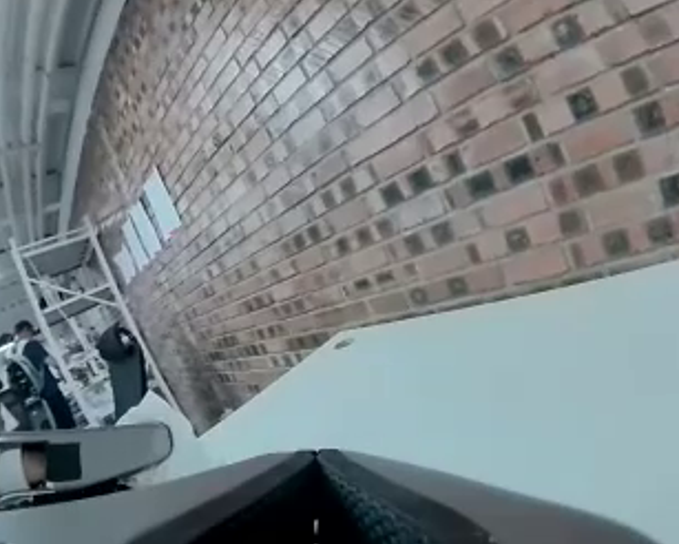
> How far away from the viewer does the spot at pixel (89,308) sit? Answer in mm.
About 2272 mm from the camera.
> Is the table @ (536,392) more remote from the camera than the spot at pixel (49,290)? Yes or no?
no
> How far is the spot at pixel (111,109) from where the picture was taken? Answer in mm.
Its depth is about 1448 mm.
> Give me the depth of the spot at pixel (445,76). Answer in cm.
About 57.3 cm.
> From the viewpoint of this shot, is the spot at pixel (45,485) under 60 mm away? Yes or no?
no
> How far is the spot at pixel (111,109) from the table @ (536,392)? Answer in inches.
Roughly 81.0 in.
